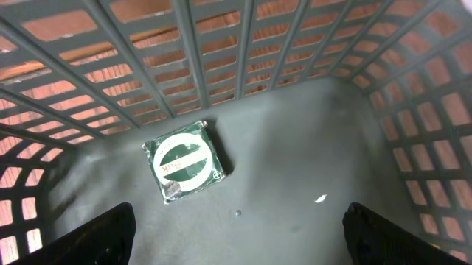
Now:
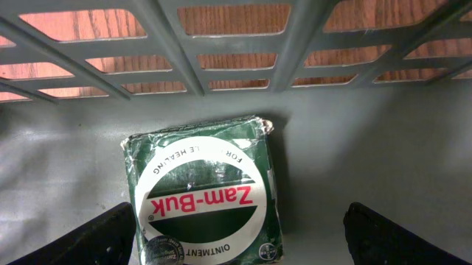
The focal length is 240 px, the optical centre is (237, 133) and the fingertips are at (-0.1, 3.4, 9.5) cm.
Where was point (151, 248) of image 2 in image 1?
[166, 188]
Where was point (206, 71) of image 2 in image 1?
[173, 106]
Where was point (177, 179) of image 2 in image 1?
[170, 155]
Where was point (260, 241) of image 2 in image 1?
[213, 171]
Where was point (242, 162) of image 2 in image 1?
[196, 140]
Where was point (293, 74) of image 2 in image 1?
[207, 99]
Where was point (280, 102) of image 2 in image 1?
[210, 113]
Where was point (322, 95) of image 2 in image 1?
[228, 105]
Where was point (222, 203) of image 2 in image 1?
[192, 160]
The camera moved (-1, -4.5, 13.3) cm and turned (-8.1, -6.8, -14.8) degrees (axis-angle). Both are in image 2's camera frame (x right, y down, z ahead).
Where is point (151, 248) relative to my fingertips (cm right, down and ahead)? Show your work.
Same point in image 1: (166, 188)
Lens distortion: small
Corrected for the turn = (166, 188) rotated by (8.1, 6.8, 14.8) degrees = (190, 137)
Disparity in y = 137 - 248 = -111 px
Pixels from centre = 137 - 133 = 4 px
Depth = (focal length · move down - pixels from centre · move ahead) / disparity = (240 · (-4.5) - 4 · 13.3) / (-111) = (-1080 - 53.2) / (-111) = -1133.2 / (-111) = 10.2 cm
Right of the camera = (x - centre x) · depth / focal length = (151 - 237) · 10.2 / 240 = -3.7 cm
Down from the camera = (y - centre y) · depth / focal length = (248 - 133) · 10.2 / 240 = 4.9 cm
From the fingertips = (right, down, depth) - fingertips = (-3.7, 4.9, 10.2) - (-0.1, 3.4, 9.5) = (-3.6, 1.5, 0.7) cm
Is that point where the fingertips would close? maybe
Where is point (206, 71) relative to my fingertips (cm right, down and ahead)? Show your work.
Same point in image 1: (173, 106)
Lens distortion: small, but the parallax is too slight for a reliable depth
Depth ≈ 9.2 cm
Right of the camera = (x - centre x) · depth / focal length = (206 - 237) · 9.2 / 240 = -1.2 cm
Down from the camera = (y - centre y) · depth / focal length = (71 - 133) · 9.2 / 240 = -2.4 cm
From the fingertips = (right, down, depth) - fingertips = (-1.2, -2.4, 9.2) - (-0.1, 3.4, 9.5) = (-1.1, -5.8, -0.3) cm
Is that point where the fingertips would close? no
